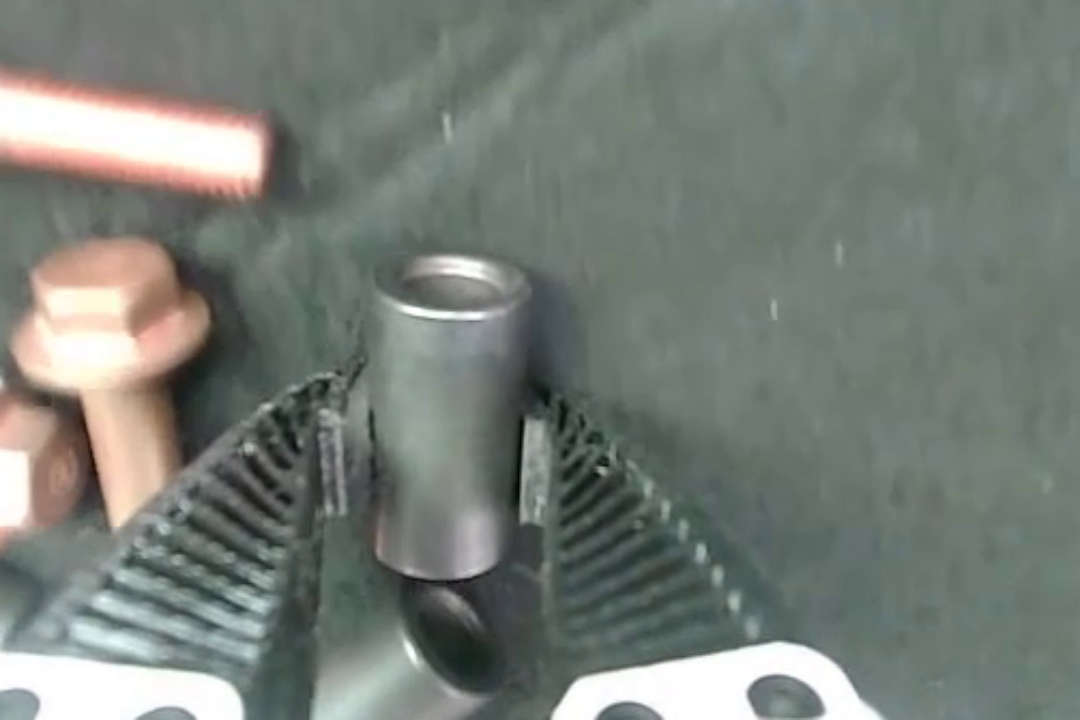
* **the bolts located at column 104, row 327 to the sleeve located at column 449, row 349 dist:** 0.053 m.
* **farther object (the sleeve located at column 449, row 349 | the bolts located at column 104, row 327):** The bolts.
* **longest extent of the sleeve located at column 449, row 349:** 0.044 m.
* **width of the sleeve located at column 449, row 349:** 0.019 m.
